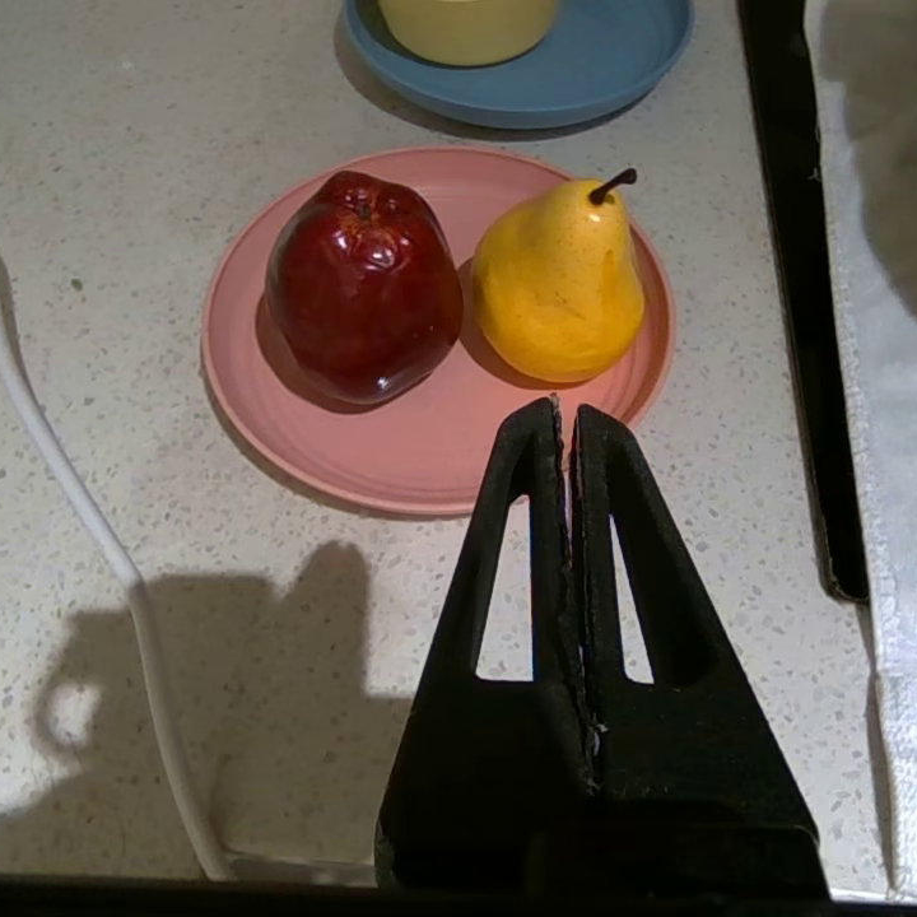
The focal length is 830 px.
Listing the yellow pear and the red apple by position from left to right, someone accidentally reversed the order. Which ended up last, the red apple or the yellow pear? the red apple
To close the gap between the red apple and the yellow pear by moving only the red apple, which way should the arm slide it in the image, right or left? right
